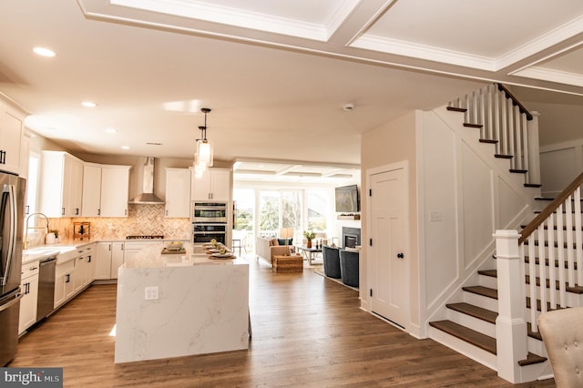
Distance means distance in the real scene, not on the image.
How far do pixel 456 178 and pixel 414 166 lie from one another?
1.86 feet

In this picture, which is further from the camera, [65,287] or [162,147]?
[162,147]

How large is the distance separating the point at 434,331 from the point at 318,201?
966cm

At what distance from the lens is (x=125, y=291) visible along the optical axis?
3.34m

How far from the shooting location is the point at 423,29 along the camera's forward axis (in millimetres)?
2516

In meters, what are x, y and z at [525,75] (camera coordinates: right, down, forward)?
(2.17, -1.11, 3.17)

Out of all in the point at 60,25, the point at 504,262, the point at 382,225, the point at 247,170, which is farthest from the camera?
the point at 247,170

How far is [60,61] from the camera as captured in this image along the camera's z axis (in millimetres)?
2861

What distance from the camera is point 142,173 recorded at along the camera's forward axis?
7543mm

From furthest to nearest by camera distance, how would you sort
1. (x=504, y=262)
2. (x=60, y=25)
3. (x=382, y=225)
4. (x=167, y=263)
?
1. (x=382, y=225)
2. (x=167, y=263)
3. (x=504, y=262)
4. (x=60, y=25)

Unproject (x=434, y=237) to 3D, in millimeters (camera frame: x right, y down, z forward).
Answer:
(1703, 514, 4047)

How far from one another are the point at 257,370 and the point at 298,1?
3022 mm

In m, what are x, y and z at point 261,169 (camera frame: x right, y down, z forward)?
(-0.88, -0.72, 10.16)

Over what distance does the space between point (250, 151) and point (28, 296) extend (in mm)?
4103

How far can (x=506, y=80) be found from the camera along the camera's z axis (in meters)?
3.20

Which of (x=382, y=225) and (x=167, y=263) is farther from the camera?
(x=382, y=225)

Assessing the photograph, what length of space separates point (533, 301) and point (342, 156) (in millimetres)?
4654

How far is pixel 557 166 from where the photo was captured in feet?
17.2

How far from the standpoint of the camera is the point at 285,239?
1086 cm

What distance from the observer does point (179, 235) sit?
768 centimetres

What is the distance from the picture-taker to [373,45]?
2605mm

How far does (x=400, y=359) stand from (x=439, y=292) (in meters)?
1.04

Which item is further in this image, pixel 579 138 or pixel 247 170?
pixel 247 170
